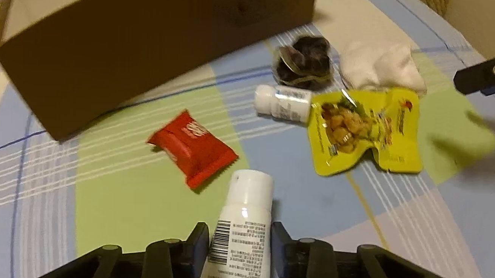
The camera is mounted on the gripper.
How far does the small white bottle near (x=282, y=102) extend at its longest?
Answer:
Physically, the small white bottle near (x=282, y=102) is about 47 mm in length.
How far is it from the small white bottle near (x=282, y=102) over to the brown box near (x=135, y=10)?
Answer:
The distance from the small white bottle near (x=282, y=102) to the brown box near (x=135, y=10) is 142 mm.
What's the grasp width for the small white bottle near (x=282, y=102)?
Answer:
The span of the small white bottle near (x=282, y=102) from edge to edge is 27 mm.
